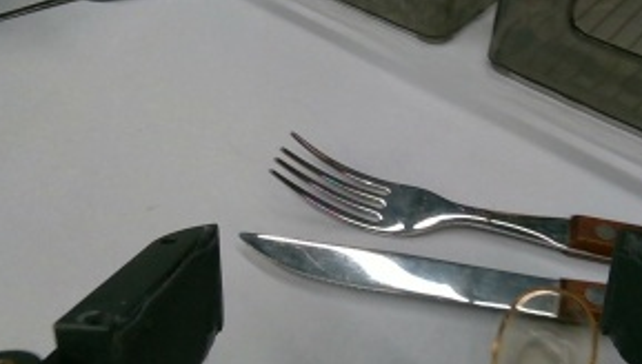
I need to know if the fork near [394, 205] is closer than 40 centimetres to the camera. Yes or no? Yes
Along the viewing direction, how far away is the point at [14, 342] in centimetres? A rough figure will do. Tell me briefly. 16 centimetres, roughly.
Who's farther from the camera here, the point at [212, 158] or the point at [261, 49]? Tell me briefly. That would be the point at [261, 49].
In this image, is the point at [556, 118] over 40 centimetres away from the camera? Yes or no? No
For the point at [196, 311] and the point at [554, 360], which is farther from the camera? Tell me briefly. That would be the point at [554, 360].
